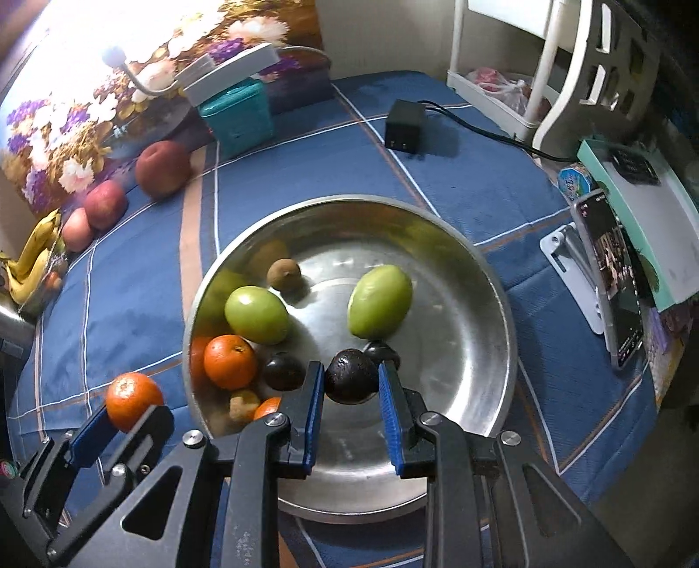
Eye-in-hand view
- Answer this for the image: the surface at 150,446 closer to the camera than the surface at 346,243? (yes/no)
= yes
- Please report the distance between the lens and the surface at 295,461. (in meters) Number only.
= 0.066
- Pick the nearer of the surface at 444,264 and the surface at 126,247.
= surface at 444,264
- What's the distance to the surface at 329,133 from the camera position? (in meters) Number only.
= 0.288
